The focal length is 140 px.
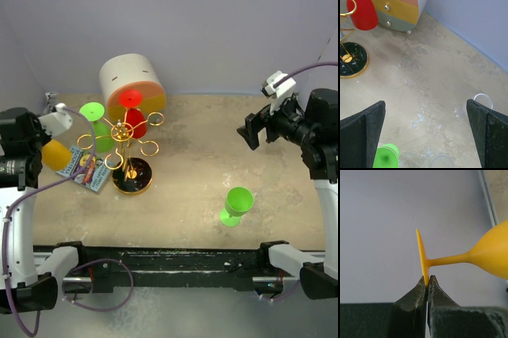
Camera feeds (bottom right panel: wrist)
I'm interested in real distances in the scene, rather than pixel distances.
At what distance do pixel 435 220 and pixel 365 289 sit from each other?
236 millimetres

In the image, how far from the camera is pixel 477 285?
39.4 cm

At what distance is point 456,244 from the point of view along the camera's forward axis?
387mm

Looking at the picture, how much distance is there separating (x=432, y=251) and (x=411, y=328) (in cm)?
29.2

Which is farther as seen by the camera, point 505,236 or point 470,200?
point 470,200

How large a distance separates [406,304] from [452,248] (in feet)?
1.05

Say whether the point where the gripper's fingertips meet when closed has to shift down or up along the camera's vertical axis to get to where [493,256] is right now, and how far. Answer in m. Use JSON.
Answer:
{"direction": "up", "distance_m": 0.024}

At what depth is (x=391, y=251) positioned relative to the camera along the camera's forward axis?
11.51 inches

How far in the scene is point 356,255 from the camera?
25.9cm

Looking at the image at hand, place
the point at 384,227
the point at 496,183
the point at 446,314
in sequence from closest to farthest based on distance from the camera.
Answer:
1. the point at 446,314
2. the point at 384,227
3. the point at 496,183

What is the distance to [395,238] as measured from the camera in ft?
0.99

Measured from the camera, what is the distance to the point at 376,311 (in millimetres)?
33

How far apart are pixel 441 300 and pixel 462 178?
1.643 ft

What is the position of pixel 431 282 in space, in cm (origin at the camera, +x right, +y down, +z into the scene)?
(0.6, 2.5, 11.9)

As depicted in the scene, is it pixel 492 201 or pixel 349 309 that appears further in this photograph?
pixel 492 201

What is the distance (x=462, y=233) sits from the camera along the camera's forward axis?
0.41 meters

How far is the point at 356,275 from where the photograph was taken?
25.3cm

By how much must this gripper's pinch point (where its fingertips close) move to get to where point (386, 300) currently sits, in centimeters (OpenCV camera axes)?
(-7.7, 6.4, 11.9)

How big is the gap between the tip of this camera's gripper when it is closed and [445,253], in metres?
0.22

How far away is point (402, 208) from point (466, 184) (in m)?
0.28

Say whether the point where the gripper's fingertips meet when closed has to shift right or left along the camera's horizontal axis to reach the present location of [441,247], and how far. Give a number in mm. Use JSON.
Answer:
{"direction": "right", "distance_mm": 43}

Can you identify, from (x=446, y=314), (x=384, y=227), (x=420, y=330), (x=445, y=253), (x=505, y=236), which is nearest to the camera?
(x=446, y=314)

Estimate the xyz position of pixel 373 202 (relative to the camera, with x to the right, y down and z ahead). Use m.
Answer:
(-0.105, -0.109, 0.297)

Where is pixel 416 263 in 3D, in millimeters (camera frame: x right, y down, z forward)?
(-17, 22, 314)

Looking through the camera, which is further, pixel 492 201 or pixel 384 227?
pixel 492 201

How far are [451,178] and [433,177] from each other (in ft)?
0.25

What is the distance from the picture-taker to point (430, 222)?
0.36 meters
